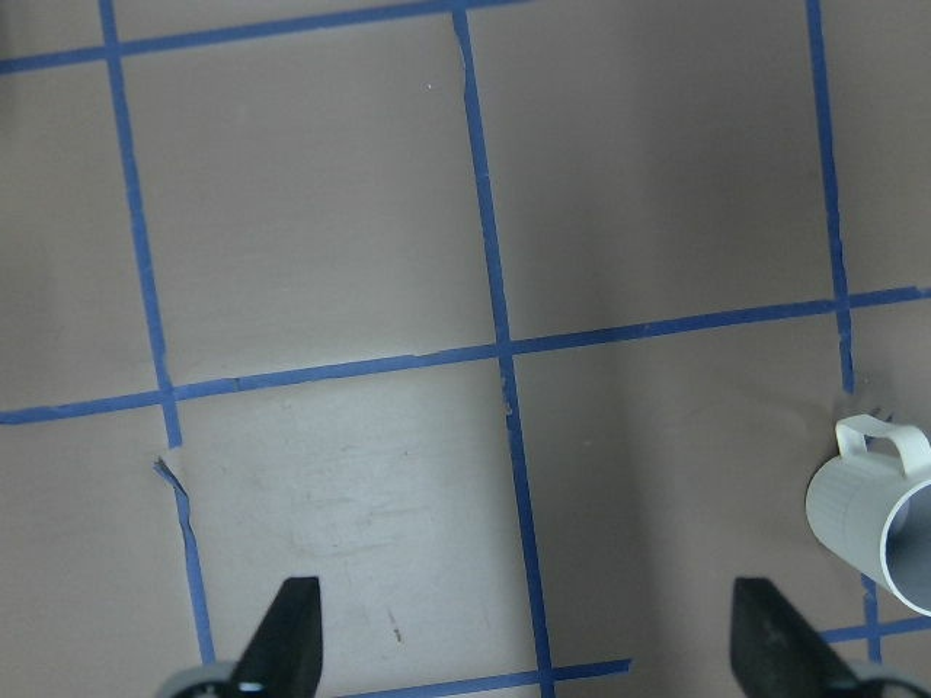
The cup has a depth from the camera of 412 mm.
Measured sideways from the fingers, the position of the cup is 229 mm to the right.
